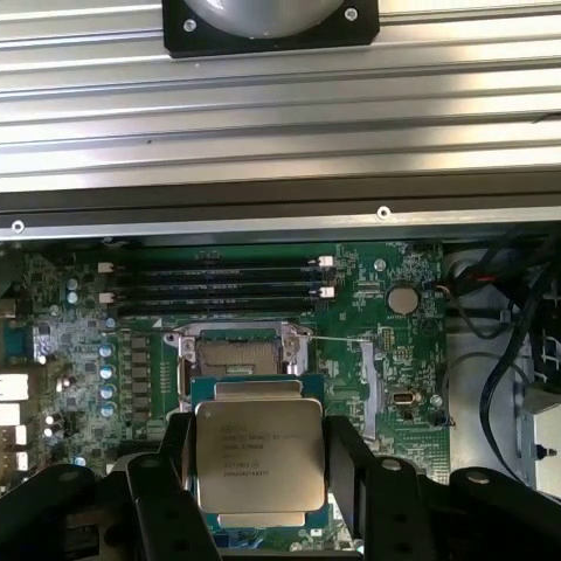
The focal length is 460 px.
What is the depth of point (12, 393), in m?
0.30
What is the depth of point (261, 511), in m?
0.14
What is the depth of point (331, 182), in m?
0.17
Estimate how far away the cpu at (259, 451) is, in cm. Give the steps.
Physical span ≈ 4.4 cm
Endpoints: (258, 379), (262, 526)
Span in pixels = √((262 - 258)² + (526 - 379)²) = 147 px
Distance from the camera = focal length · physical span / span in pixels = 460 · 4.4 / 147 = 13.8 cm
